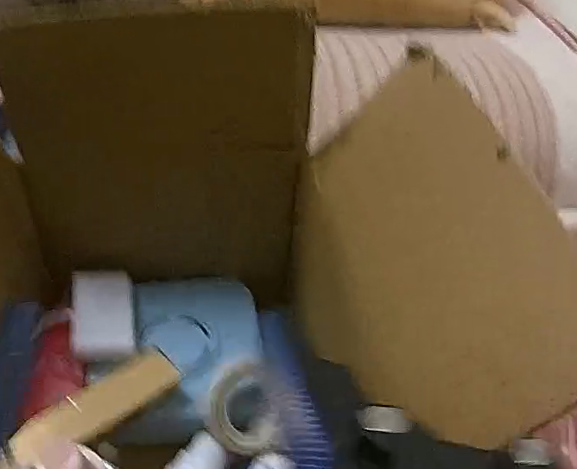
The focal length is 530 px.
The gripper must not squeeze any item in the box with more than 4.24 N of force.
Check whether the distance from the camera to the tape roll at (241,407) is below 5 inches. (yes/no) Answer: No.
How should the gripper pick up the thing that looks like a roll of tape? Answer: Grip it gently by its rim.
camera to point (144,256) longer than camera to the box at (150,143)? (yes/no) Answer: Yes.
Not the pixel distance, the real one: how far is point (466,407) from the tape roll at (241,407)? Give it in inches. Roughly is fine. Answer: 5 inches.
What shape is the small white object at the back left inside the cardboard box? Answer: It looks boxy, with a roughly square front.
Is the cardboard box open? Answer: Yes, the cardboard box is open.
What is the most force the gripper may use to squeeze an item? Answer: 4.24 N
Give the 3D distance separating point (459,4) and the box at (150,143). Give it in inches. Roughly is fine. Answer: 13 inches.
